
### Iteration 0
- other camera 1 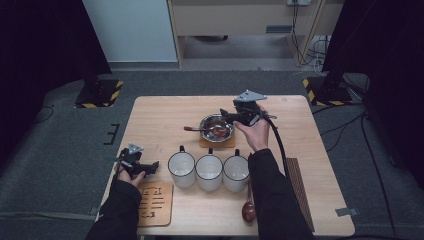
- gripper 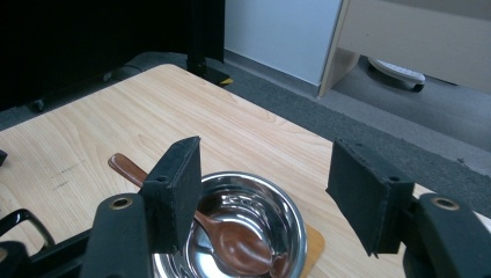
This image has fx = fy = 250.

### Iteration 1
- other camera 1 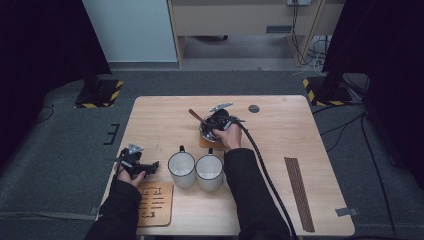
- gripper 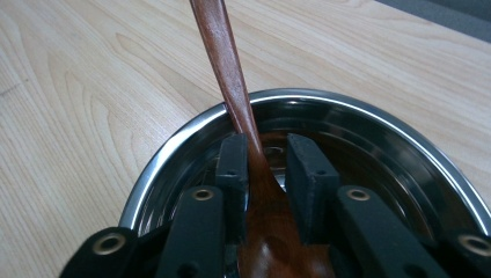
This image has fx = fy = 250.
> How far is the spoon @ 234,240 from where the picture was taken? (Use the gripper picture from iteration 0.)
It's about 24 cm away.
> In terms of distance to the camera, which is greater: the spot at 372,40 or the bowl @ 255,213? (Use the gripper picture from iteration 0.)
The spot at 372,40 sits farther back.
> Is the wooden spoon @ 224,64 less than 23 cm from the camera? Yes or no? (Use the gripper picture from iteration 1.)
yes
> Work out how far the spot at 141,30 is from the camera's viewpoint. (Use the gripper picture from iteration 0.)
About 137 cm from the camera.
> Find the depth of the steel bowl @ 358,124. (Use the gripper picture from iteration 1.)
12 cm, roughly.
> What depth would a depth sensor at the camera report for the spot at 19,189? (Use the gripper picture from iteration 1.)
16 cm, roughly.
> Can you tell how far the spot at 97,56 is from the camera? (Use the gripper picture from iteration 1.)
I'd say 21 cm.
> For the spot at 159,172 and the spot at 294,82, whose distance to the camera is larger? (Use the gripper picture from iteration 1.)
The spot at 294,82 is the farther one.
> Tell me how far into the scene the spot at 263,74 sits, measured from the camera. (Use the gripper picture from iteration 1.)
19 cm or so.
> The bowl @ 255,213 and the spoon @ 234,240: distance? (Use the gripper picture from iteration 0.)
Somewhere around 4 cm.
